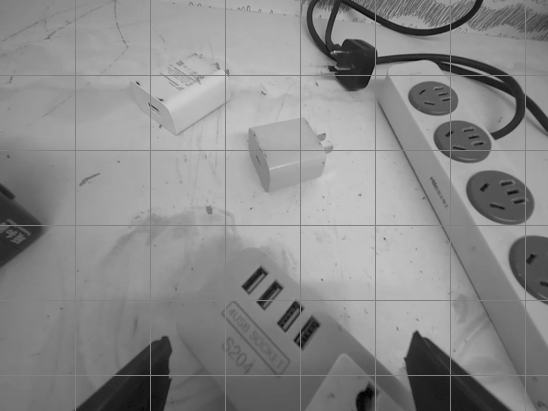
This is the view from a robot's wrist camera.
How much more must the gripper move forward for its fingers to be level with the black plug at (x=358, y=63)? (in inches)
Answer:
7.6 in
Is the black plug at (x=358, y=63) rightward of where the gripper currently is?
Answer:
yes
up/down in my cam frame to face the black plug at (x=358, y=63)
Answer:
up
